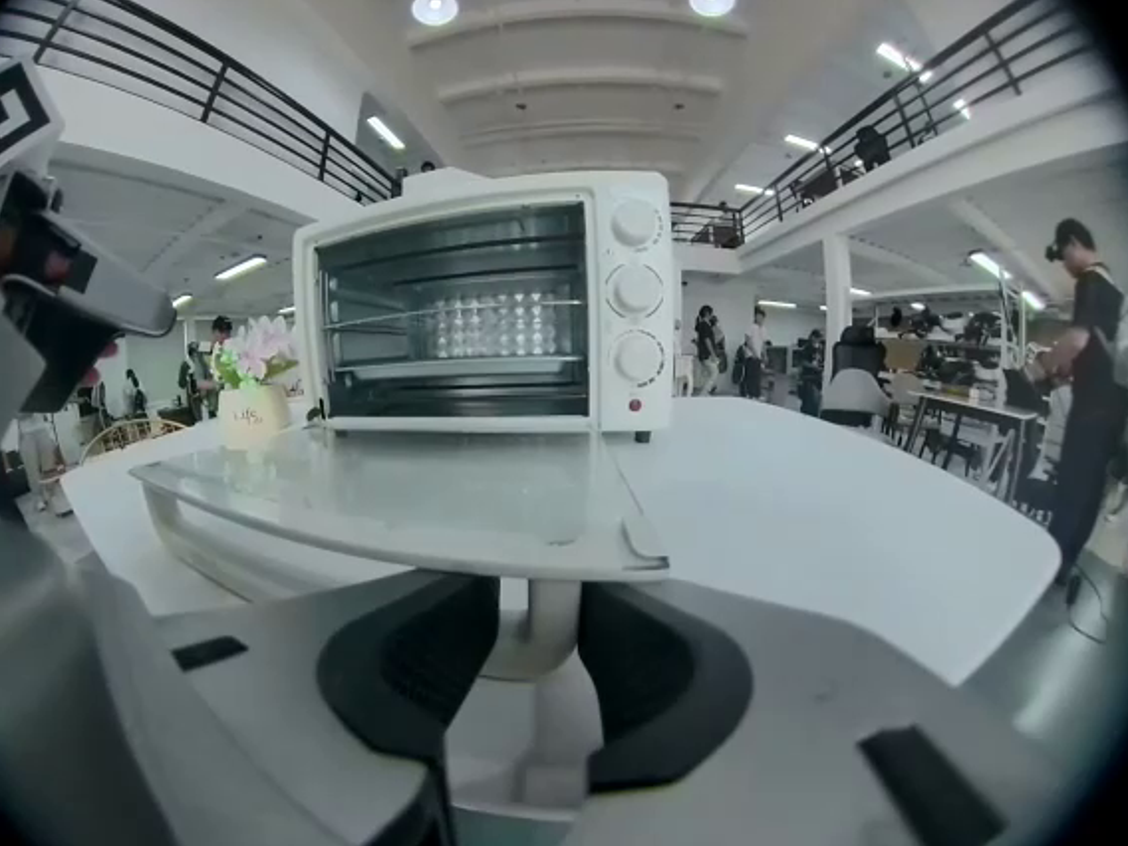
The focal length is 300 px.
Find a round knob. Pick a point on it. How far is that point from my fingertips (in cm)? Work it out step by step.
Where the fingertips would meet: at (517, 552), depth ≈ 10.7 cm
Round knob: at (638, 356), depth ≈ 26.8 cm
Ahead = object depth - fingertip depth = 26.8 - 10.7 = 16.1 cm
Right of the fingertips ≈ 10.3 cm
Down from the fingertips ≈ -10.4 cm
Distance = sqrt(ahead^2 + right^2 + down^2) = sqrt(16.1^2 + 10.3^2 + (-10.4)^2) = 21.8 cm
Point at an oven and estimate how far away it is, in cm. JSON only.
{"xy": [469, 302], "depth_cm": 53.7}
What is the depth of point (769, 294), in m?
6.080
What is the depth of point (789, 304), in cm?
623.2
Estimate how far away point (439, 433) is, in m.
0.325
